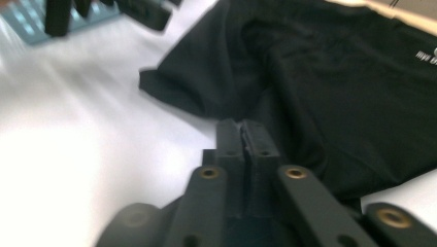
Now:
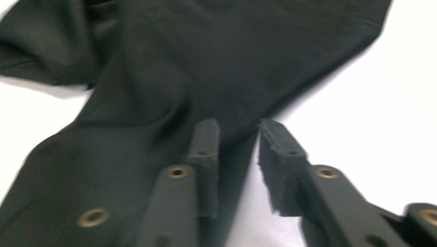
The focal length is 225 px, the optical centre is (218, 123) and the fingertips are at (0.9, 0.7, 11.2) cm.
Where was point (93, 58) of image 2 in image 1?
[239, 103]
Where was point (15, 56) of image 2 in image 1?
[174, 89]
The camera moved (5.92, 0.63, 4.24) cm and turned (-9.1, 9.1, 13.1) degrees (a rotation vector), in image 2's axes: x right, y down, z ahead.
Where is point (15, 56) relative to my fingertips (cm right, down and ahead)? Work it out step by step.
In image 1: (174, 89)
Lens distortion: small
Corrected for the turn = (174, 89) rotated by (9.1, -9.1, -13.1) degrees = (122, 65)
Parallax in x = 122 - 15 = 107 px
Pixels from centre = 122 - 218 = -96 px
Depth = (focal length * move right - pixels from centre * move ahead) / parallax = (225 * 5.92 - (-96) * 4.24) / 107 = (1332 - (-407.04)) / 107 = 1739.04 / 107 = 16.3 cm
Right of the camera = (x - centre x) * depth / focal length = (15 - 218) * 16.3 / 225 = -14.7 cm
Down from the camera = (y - centre y) * depth / focal length = (56 - 123) * 16.3 / 225 = -4.9 cm
From the fingertips = (right, down, depth) - fingertips = (-14.7, -4.9, 16.3) - (0.9, 0.7, 11.2) = (-15.6, -5.6, 5.1) cm
If I closed now, would that point be between the fingertips? no
